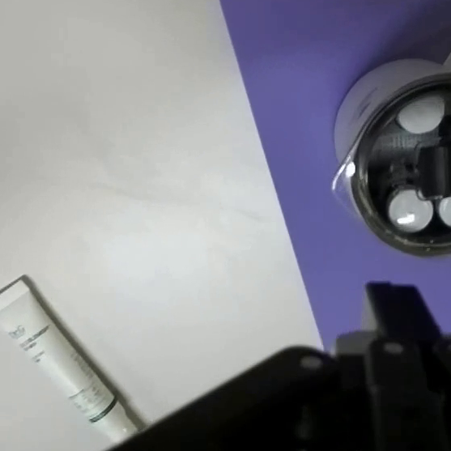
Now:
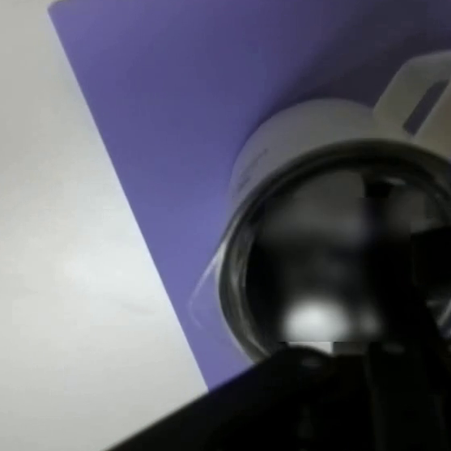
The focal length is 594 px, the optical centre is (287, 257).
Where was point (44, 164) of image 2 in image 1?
[198, 104]
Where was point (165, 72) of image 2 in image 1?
[292, 37]
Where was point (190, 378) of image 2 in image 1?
[290, 274]
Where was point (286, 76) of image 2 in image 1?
[378, 41]
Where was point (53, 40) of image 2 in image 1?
[214, 13]
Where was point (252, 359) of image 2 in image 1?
[363, 222]
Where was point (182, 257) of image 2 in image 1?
[293, 177]
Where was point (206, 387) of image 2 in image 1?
[302, 282]
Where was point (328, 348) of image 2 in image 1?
[414, 217]
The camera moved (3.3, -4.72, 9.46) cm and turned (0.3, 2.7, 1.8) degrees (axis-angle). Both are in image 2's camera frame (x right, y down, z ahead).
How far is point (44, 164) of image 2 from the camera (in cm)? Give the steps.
Same point in image 1: (198, 104)
Lens distortion: small
Without the rotation = (198, 104) rotated by (-0.3, -2.7, -1.8) degrees = (165, 109)
Parallax in x = 165 - 44 = 121 px
Pixels from centre = 165 - 287 = -122 px
Depth = (focal length × move right - pixels from centre × move ahead) / parallax = (594 × 3.3 - (-122) × 9.46) / 121 = (1960.2 - (-1154.12)) / 121 = 3114.32 / 121 = 25.7 cm
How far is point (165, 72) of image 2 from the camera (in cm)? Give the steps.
Same point in image 1: (292, 37)
Lens distortion: small
Without the rotation = (292, 37) rotated by (-0.3, -2.7, -1.8) degrees = (257, 41)
Parallax in x = 257 - 165 = 92 px
Pixels from centre = 257 - 287 = -30 px
Depth = (focal length × move right - pixels from centre × move ahead) / parallax = (594 × 3.3 - (-30) × 9.46) / 92 = (1960.2 - (-283.8)) / 92 = 2244 / 92 = 24.4 cm
